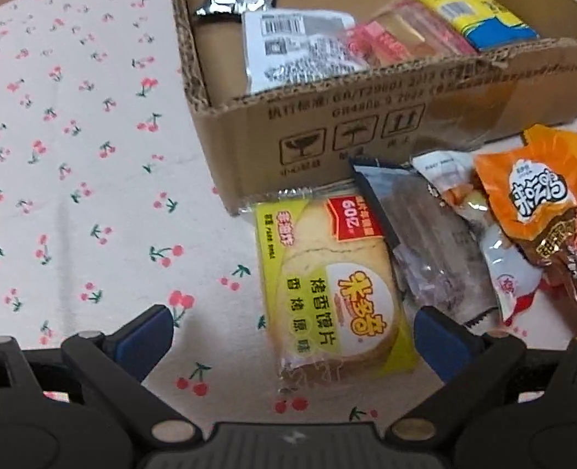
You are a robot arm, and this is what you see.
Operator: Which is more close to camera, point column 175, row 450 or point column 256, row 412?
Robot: point column 175, row 450
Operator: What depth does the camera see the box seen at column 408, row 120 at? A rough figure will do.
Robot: 7 in
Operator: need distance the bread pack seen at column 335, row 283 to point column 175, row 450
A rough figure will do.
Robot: 5 in
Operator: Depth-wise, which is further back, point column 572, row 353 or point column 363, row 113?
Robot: point column 363, row 113
